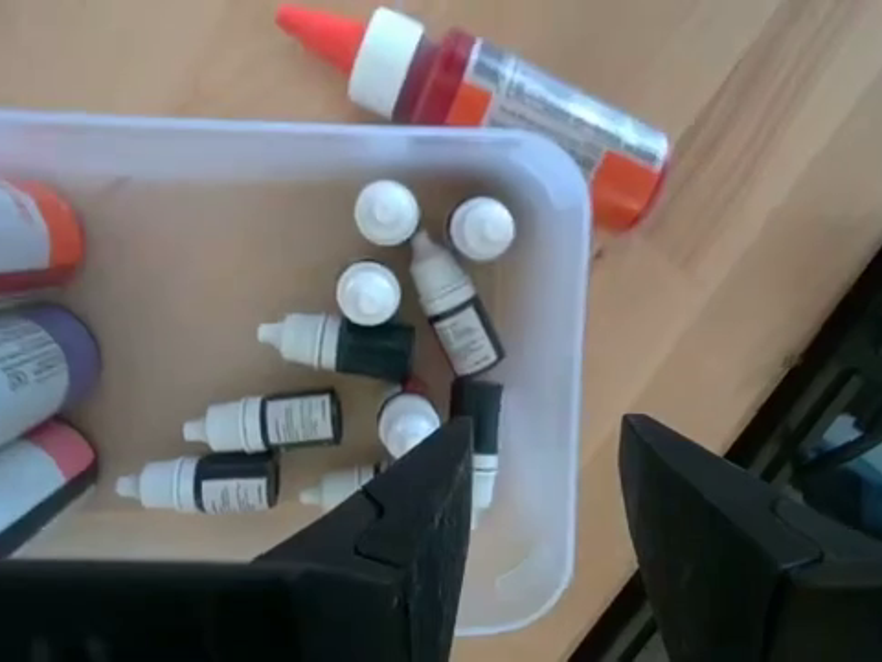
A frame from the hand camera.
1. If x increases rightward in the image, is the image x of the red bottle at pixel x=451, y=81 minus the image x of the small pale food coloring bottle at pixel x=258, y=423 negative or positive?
positive
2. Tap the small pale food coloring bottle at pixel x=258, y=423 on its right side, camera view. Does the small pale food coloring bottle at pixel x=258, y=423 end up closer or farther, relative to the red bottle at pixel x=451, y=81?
farther
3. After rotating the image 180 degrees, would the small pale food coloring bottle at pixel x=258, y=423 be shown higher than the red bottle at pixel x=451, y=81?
yes
